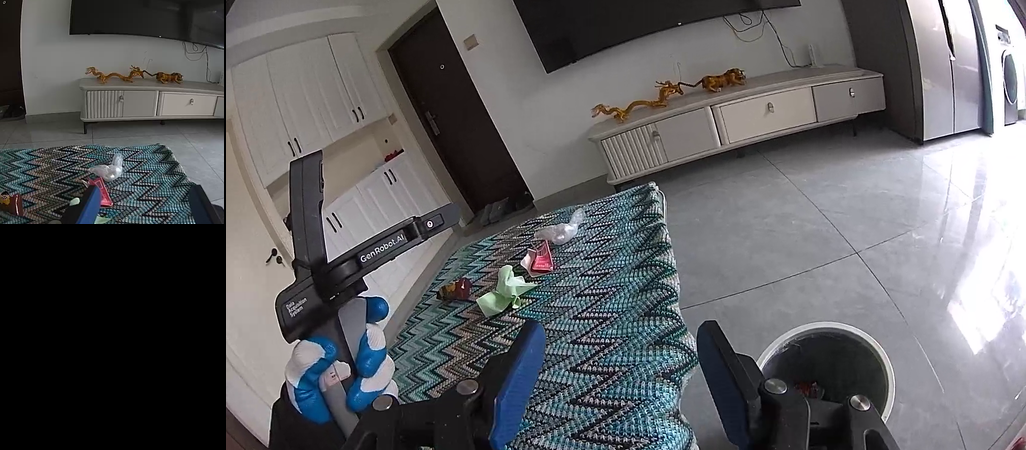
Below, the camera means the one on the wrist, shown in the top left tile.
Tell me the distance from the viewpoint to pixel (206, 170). 1.08 meters.
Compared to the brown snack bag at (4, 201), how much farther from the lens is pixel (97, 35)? 1.24 meters.
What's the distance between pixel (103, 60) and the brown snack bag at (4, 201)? 1.47 meters.
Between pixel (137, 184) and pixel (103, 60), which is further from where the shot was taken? Pixel (103, 60).
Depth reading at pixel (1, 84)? 2.13 meters.
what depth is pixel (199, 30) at 1.53 meters.
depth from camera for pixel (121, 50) 1.59 meters.
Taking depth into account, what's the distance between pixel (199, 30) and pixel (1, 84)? 2.39 meters.
